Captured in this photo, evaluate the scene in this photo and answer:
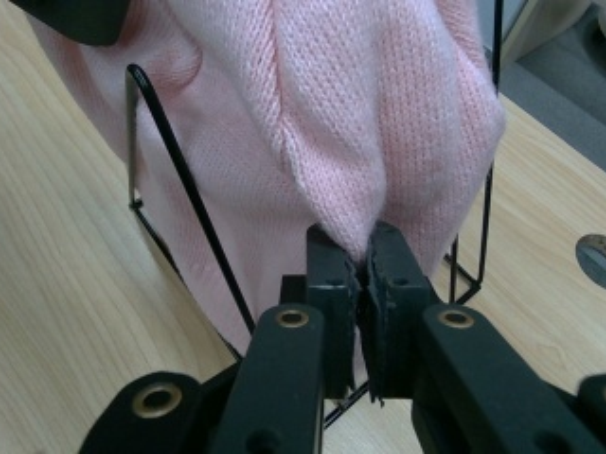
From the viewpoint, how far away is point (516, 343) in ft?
0.860

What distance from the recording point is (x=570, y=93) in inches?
52.65

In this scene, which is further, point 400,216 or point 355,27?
point 400,216

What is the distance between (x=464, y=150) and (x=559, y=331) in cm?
22.3

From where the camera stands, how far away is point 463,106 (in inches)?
4.24

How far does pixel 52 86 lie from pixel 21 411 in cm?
25.0

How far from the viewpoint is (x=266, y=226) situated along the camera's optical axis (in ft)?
0.425

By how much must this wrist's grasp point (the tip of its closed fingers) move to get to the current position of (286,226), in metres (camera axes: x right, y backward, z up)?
(-0.017, -0.011, 0.009)

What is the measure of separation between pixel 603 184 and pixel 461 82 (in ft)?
1.056

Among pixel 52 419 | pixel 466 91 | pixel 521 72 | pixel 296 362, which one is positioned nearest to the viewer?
pixel 296 362

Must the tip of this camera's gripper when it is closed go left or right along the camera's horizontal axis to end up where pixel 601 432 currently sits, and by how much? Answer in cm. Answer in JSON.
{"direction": "right", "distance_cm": 2.6}

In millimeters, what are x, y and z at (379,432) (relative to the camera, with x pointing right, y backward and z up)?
(43, -228, -115)

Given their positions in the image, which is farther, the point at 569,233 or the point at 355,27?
the point at 569,233

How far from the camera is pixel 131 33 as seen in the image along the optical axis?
0.123 m

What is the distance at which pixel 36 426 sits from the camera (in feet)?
0.704

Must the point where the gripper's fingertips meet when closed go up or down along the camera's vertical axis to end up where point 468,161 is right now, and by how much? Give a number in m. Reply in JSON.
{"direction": "up", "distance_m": 0.027}

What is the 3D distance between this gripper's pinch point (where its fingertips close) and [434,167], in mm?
33

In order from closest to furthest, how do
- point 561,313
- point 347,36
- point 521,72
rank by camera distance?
1. point 347,36
2. point 561,313
3. point 521,72

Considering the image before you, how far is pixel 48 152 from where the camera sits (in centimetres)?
30.3

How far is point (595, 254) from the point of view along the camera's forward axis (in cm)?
30.9

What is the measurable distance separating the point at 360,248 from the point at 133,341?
0.193 meters

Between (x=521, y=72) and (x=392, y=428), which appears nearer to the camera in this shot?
(x=392, y=428)

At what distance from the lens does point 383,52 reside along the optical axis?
0.092 m

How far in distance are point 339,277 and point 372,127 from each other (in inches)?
1.38

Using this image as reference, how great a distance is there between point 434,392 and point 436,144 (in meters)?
0.058

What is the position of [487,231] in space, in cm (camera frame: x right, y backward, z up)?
(12.9, -28.3, -0.3)

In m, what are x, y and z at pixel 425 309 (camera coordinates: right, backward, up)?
(0.023, -0.078, -0.016)
